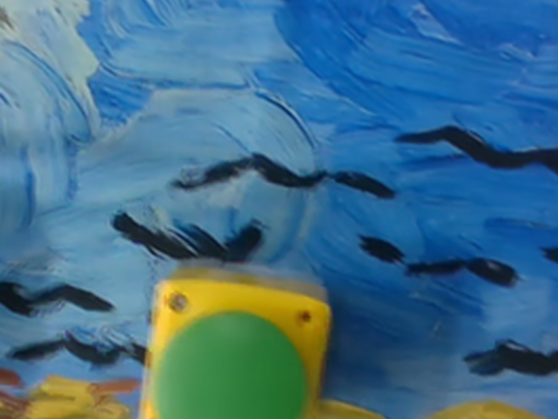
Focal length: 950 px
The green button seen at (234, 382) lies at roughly 0.361 m from the camera.
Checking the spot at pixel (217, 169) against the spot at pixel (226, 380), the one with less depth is the spot at pixel (226, 380).
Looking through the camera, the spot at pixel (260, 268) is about 0.437 m away.
